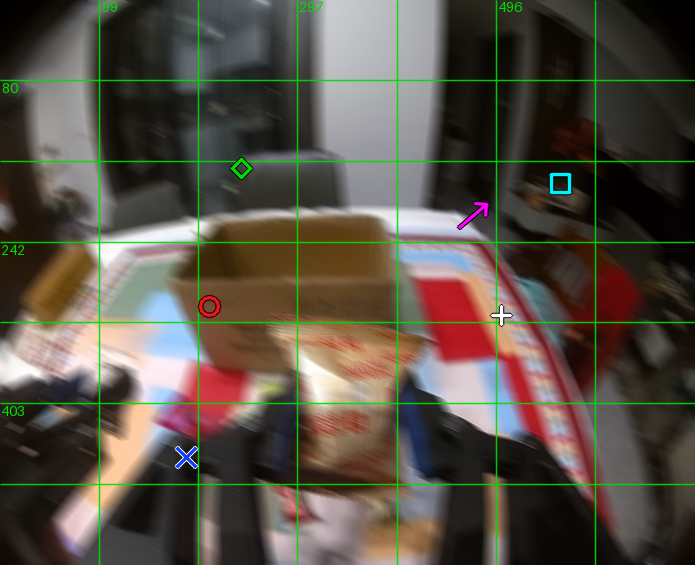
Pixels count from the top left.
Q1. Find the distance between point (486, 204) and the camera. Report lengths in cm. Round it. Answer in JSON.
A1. {"estimate_cm": 265}

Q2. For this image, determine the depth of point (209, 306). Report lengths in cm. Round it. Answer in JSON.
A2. {"estimate_cm": 25}

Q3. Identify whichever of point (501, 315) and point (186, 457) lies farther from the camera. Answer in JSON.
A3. {"estimate": "point (501, 315)"}

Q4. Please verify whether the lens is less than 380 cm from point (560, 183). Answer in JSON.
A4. {"estimate": true}

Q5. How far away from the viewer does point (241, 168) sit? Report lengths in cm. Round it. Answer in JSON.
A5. {"estimate_cm": 137}

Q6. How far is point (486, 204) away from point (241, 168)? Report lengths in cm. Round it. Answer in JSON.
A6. {"estimate_cm": 256}

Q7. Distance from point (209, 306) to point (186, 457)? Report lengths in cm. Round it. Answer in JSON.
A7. {"estimate_cm": 22}

